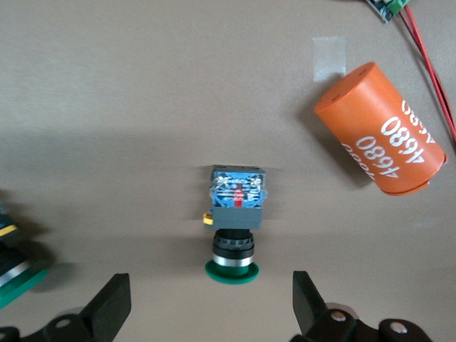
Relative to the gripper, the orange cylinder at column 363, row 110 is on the right.
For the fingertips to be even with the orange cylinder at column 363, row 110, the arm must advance 6 mm.
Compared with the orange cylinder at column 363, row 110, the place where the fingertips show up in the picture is lower.
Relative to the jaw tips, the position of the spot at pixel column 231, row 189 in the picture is higher.
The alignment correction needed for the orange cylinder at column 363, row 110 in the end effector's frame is 89 mm right and 100 mm up.
